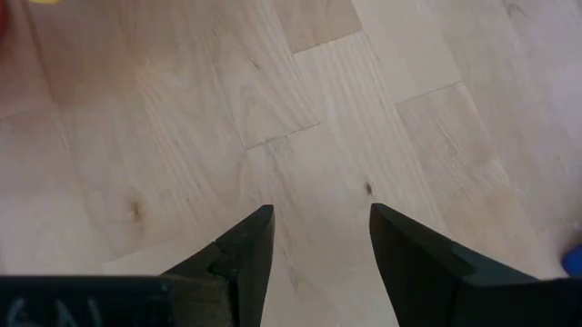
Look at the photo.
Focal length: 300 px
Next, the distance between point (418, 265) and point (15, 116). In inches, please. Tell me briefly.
Straight line: 8.5in.
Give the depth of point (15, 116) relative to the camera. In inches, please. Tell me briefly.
About 6.5in.
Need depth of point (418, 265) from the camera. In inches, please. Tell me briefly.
Estimated at 2.8in.
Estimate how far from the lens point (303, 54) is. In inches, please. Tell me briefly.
Around 6.9in.
